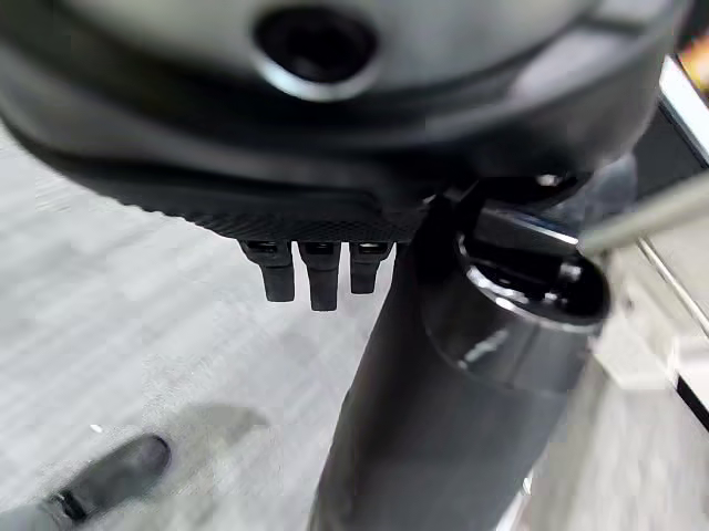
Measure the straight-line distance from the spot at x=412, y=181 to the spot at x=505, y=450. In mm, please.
59 mm.

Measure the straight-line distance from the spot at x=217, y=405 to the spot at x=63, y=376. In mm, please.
230 mm.

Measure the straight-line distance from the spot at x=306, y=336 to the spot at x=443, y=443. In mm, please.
648 mm.

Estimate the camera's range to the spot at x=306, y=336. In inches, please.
27.5 in.

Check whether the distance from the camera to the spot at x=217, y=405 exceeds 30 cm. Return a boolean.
True

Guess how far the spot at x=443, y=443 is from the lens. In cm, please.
7.4 cm.

